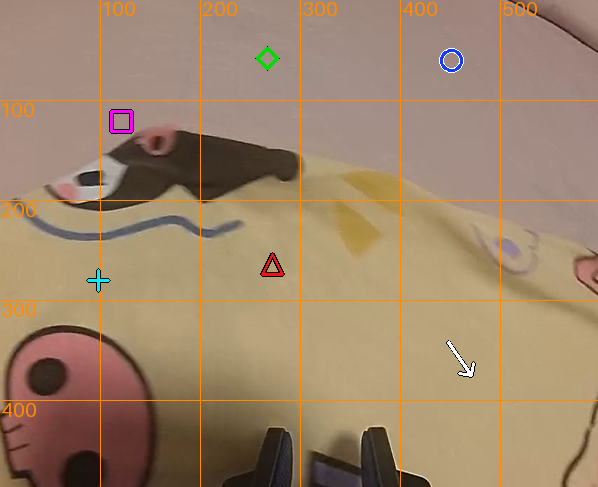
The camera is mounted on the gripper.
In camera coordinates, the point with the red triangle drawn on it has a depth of fourteen centimetres.
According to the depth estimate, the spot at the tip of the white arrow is fourteen centimetres from the camera.
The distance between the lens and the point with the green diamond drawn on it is twenty-two centimetres.
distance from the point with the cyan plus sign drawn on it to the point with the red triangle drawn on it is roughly six centimetres
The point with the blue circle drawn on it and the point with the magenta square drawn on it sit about twenty-three centimetres from each other.
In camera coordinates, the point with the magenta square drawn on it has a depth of seventeen centimetres.
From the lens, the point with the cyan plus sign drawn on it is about twelve centimetres away.
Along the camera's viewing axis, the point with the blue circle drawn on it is twenty-nine centimetres out.
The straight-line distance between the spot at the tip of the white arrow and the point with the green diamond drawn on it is eighteen centimetres.
